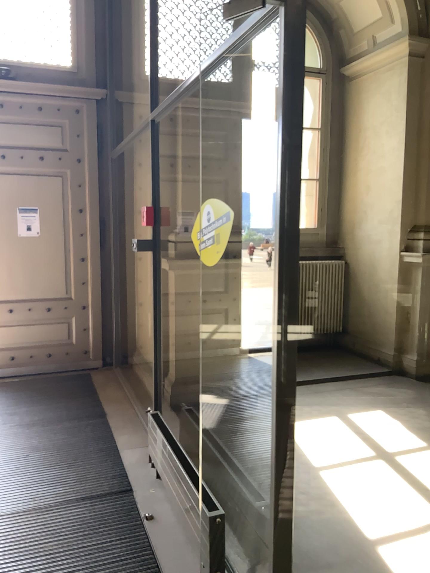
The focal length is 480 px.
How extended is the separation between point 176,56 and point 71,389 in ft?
10.4

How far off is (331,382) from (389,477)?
72.3 inches

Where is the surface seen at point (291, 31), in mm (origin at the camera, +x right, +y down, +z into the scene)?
(242, -781, 1507)

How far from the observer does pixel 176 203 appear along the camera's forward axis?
4.24 meters

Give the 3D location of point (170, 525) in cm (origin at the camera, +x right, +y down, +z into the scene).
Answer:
(-23, 129, 252)

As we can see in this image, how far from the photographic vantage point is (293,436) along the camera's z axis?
360 centimetres

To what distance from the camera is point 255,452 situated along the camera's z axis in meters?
3.37

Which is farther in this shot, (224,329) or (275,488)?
(224,329)

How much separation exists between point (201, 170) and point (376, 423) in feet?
8.52

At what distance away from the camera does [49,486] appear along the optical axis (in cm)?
293

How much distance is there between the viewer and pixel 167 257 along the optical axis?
420 centimetres

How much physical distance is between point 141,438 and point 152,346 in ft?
2.27

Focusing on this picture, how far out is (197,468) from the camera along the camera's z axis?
7.62 feet

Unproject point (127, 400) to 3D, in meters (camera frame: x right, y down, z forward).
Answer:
(-0.79, 1.10, 4.39)

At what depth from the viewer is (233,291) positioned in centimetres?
433

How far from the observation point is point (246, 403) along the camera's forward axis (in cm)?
427

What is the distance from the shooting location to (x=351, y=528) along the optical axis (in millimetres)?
2539

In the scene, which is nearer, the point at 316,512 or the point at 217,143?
the point at 316,512

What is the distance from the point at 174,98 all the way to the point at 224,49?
784mm

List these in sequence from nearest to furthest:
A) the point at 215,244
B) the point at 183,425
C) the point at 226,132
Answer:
1. the point at 215,244
2. the point at 183,425
3. the point at 226,132

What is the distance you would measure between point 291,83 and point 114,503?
94.4 inches

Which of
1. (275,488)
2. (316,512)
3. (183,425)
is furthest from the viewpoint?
(183,425)
